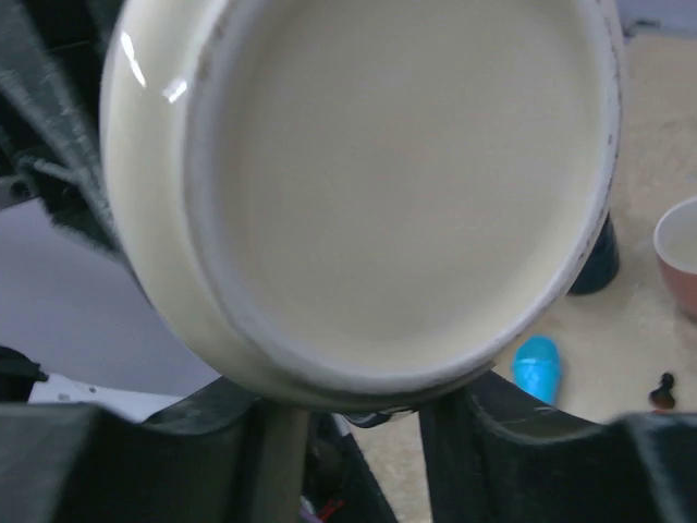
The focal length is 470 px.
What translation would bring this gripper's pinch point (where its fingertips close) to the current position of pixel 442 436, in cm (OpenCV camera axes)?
(1.5, 0.7, -5.4)

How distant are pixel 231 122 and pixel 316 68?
0.047 ft

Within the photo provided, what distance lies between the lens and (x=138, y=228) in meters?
0.07

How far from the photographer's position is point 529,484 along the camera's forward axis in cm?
5.0

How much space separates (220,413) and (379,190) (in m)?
0.04

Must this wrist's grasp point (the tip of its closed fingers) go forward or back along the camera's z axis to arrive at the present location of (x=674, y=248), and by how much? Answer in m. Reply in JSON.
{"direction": "forward", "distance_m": 0.265}

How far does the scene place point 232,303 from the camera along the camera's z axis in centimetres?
6.7

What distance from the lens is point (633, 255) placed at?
0.51 metres

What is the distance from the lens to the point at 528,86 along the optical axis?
0.253 feet

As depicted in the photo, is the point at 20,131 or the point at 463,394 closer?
the point at 463,394

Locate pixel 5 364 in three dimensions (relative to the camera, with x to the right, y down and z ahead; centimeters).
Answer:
(-27.0, 8.1, 38.0)

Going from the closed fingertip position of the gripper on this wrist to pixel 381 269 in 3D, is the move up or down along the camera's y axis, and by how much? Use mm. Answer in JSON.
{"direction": "up", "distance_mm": 27}

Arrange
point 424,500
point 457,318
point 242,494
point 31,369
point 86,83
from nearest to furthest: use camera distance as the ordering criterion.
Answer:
point 242,494
point 457,318
point 86,83
point 31,369
point 424,500

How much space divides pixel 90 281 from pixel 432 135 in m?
0.66

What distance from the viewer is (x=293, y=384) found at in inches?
2.87

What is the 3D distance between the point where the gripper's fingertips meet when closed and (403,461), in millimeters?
430

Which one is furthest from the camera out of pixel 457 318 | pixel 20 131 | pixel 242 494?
pixel 20 131

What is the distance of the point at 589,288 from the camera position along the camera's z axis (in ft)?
1.65

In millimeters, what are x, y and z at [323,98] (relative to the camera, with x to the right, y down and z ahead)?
(-3, -24, 69)

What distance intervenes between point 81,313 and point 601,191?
0.70 meters

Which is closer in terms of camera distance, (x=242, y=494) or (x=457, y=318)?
(x=242, y=494)

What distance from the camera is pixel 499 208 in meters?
0.08

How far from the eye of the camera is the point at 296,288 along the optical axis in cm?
7.4

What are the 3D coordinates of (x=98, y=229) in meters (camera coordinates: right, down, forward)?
(-0.077, -0.010, 0.149)

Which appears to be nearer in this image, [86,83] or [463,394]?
[463,394]

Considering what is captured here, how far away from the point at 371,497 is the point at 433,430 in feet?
1.53

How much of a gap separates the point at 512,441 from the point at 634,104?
2.389 feet
